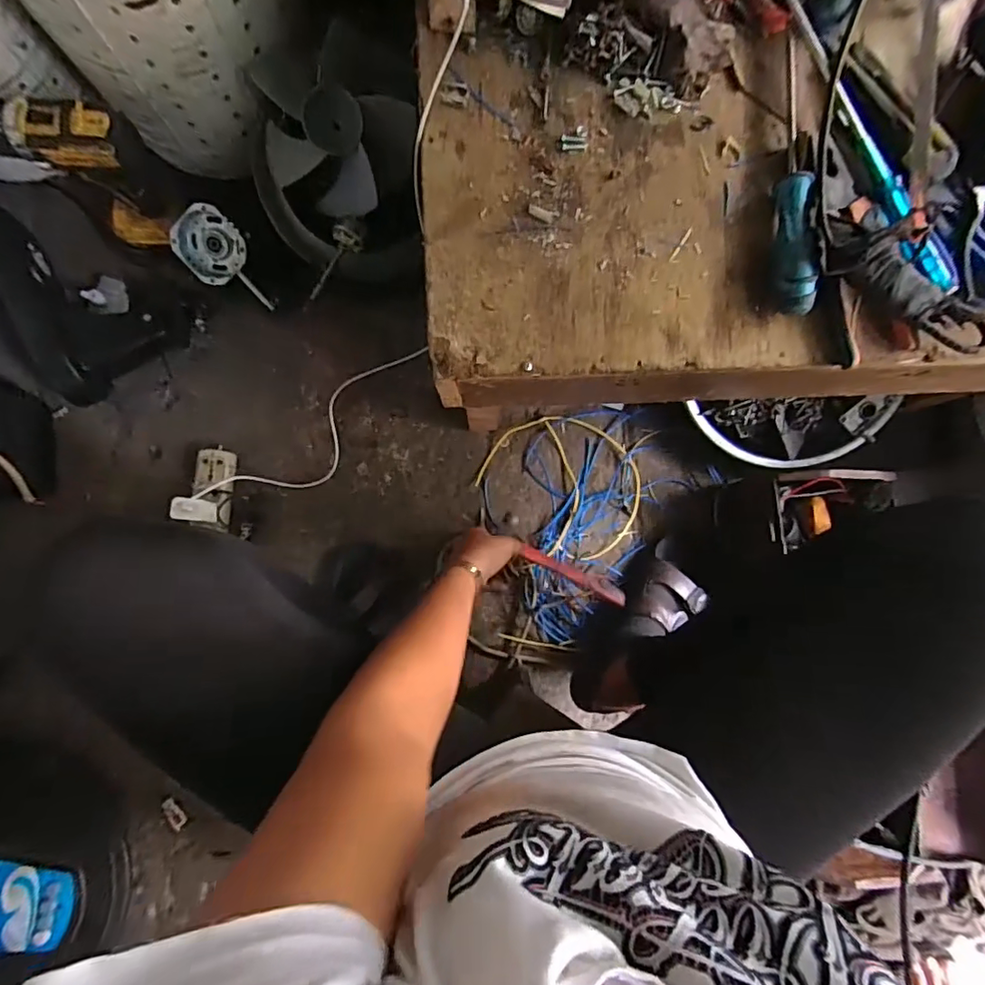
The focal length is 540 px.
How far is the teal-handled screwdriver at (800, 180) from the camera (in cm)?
43.4
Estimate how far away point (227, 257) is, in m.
0.687
